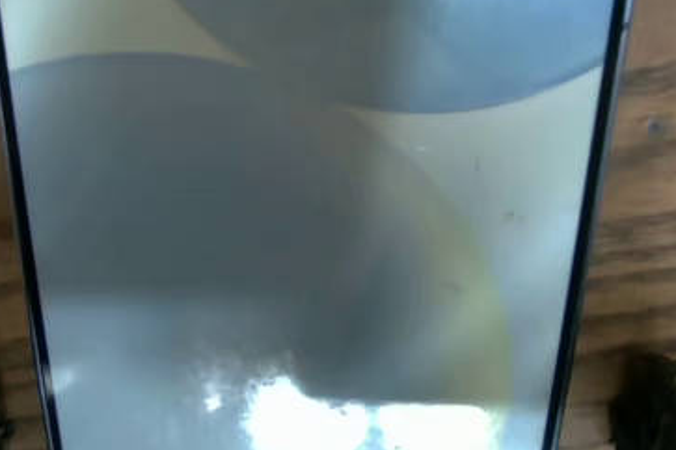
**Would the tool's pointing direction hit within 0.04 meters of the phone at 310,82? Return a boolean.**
false

